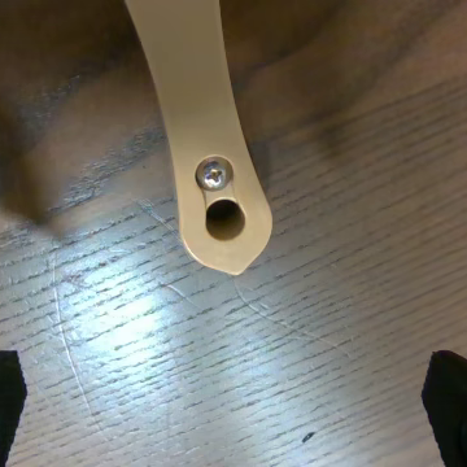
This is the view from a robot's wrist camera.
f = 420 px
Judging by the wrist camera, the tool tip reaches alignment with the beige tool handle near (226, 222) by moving up.
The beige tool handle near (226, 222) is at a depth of 11 cm.
